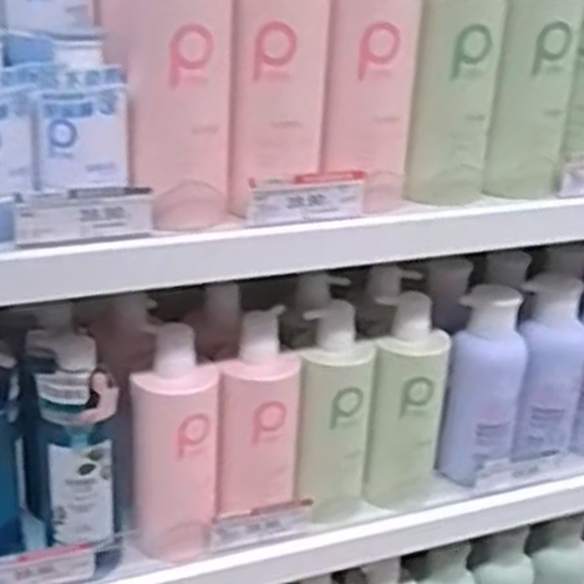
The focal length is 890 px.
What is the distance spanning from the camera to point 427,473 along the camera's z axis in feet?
3.00

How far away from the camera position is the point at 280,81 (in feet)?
2.27

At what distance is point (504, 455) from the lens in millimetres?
936

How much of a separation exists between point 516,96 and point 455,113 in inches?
2.40

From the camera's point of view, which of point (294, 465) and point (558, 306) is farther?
point (558, 306)

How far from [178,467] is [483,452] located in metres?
0.33

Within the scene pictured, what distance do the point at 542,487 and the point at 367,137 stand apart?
46.5cm

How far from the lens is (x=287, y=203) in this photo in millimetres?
701

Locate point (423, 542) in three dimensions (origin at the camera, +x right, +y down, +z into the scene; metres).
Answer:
(0.138, 0.262, 0.939)

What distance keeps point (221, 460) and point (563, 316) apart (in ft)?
1.27

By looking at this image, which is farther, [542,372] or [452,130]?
[542,372]

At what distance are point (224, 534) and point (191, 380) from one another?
0.16 m

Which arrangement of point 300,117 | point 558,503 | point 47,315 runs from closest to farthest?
1. point 300,117
2. point 47,315
3. point 558,503

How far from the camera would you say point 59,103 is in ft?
2.04

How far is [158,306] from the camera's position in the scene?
842 millimetres

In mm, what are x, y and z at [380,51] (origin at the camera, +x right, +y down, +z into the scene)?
(69, -188, 700)

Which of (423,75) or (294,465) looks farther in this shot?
(294,465)

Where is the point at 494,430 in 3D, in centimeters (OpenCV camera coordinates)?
(20.6, 14.1, 91.5)

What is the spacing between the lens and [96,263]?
63.9cm

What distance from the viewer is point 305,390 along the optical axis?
2.652 ft

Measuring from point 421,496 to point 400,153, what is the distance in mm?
371

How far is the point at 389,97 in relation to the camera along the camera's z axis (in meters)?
0.72

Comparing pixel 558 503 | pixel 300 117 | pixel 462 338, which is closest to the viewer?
pixel 300 117
